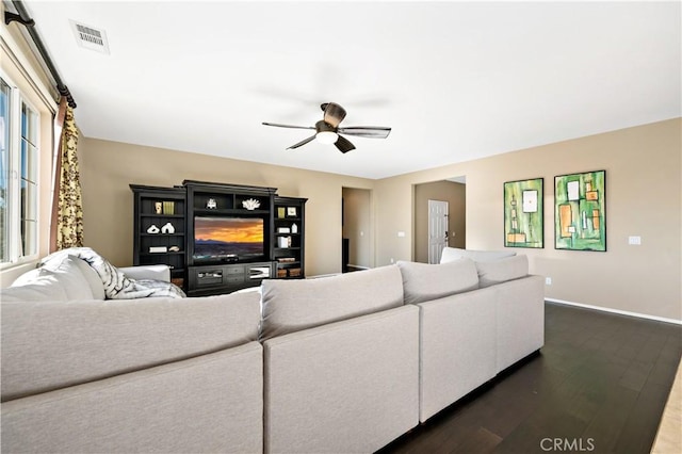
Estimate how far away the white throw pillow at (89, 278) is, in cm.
195.2
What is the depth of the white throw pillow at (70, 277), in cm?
157.0
